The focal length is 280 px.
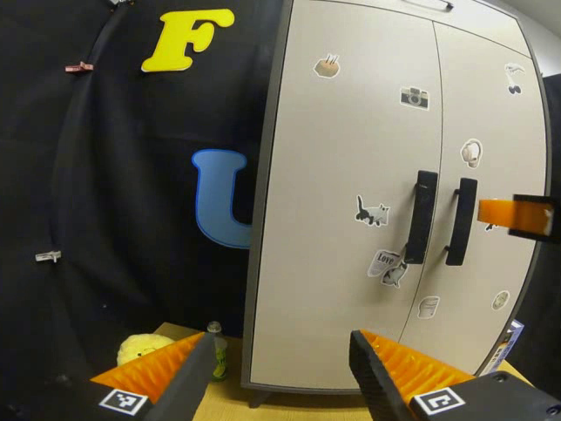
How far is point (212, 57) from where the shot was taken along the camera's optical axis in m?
0.746

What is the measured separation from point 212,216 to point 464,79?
0.754 meters

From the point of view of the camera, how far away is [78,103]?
0.670m

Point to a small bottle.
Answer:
(220, 346)

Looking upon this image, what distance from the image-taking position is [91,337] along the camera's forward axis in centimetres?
79.4

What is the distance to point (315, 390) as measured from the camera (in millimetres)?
459

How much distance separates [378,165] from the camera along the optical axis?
38.3cm

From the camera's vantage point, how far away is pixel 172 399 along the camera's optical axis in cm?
7.6

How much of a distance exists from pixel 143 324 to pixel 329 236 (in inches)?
34.55

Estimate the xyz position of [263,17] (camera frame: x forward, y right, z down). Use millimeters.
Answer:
(740, -57, -748)

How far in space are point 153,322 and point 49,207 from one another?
0.592 m

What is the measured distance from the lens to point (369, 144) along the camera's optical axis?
14.99 inches

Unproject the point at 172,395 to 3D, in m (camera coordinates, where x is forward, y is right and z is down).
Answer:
(0.079, -0.041, 0.081)

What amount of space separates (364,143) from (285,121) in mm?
121

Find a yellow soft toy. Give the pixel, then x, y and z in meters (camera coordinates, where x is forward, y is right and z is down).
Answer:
(142, 346), at (0.541, -0.333, 0.375)

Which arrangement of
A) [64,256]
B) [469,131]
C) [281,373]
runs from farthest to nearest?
[64,256] → [281,373] → [469,131]

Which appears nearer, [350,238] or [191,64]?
[350,238]

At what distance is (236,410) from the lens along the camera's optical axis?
0.506m
